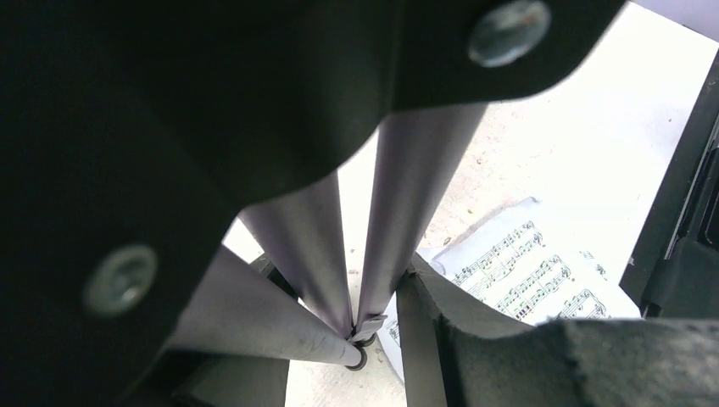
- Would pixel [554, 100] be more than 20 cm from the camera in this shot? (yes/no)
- Yes.
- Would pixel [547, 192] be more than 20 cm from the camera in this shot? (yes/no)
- Yes.
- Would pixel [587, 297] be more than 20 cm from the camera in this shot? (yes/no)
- Yes.
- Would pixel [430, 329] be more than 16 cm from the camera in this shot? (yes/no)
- No.
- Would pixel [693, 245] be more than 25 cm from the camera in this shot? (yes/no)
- Yes.
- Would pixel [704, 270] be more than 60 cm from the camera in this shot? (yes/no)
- No.
